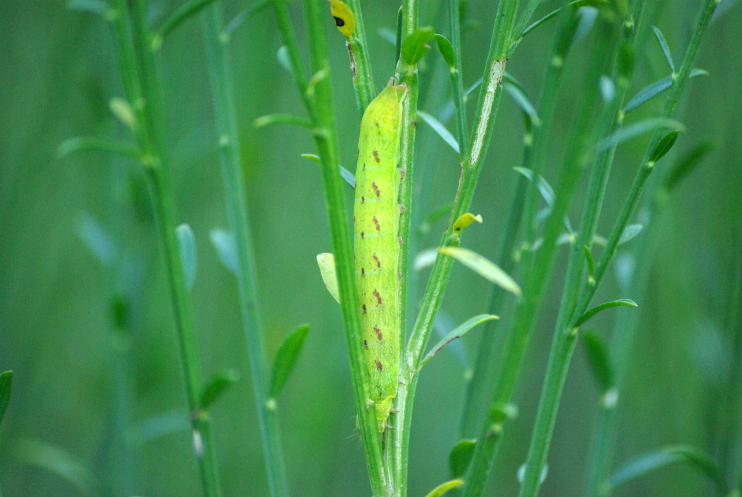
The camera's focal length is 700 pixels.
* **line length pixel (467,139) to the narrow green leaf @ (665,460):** 60 millimeters
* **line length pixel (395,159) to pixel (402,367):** 21 millimeters
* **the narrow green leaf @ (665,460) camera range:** 99 millimeters
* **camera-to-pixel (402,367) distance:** 70 millimeters
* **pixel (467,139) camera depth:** 68 millimeters
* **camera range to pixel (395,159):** 69 millimeters
